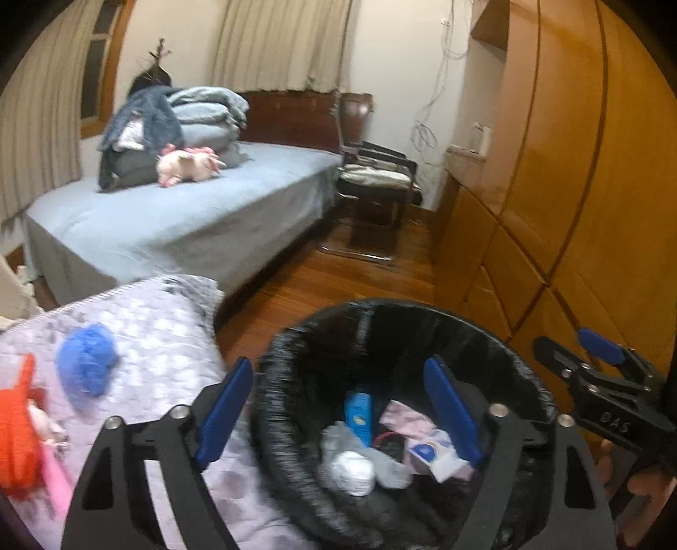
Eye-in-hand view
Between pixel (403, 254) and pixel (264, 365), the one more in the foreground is pixel (264, 365).
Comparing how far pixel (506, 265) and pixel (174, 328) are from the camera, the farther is pixel (506, 265).
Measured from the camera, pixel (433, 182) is 200.3 centimeters away.
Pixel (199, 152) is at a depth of 90.4 centimeters.
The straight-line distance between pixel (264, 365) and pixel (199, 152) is 109.4 centimeters.
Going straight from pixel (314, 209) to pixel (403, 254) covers 65.2 centimeters.
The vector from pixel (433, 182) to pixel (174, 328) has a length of 223.3 centimeters.
